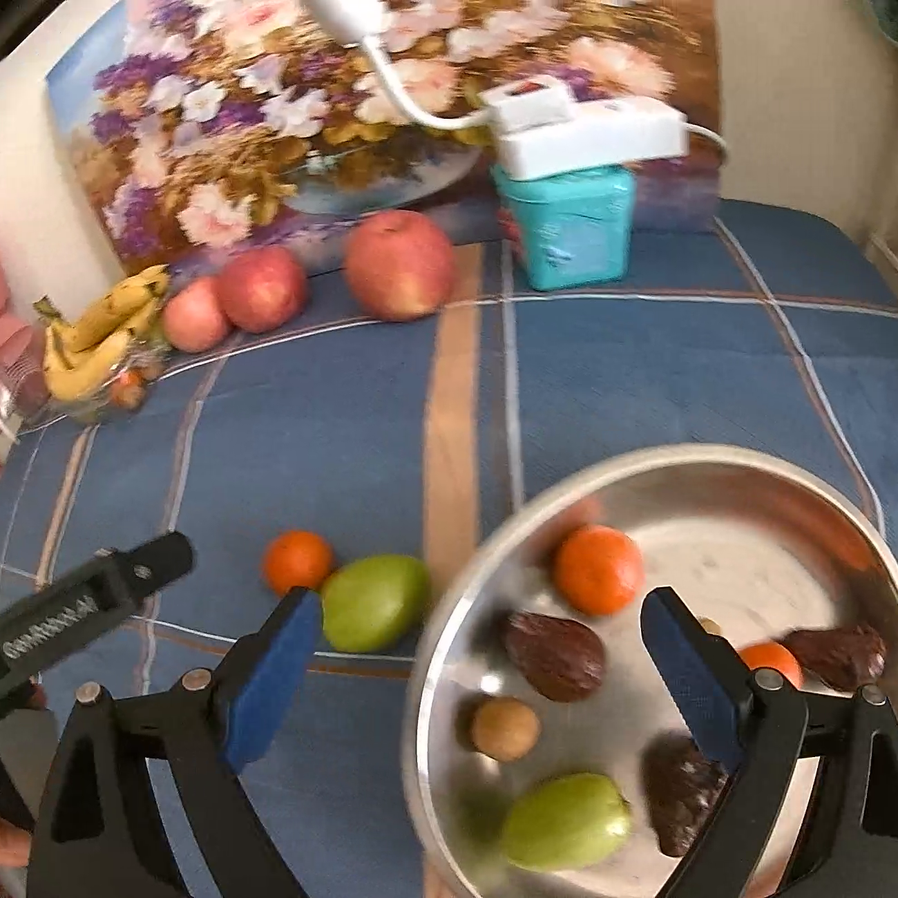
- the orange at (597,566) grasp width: 35 mm
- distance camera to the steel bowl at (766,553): 166 mm
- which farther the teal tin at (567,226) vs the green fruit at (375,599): The teal tin
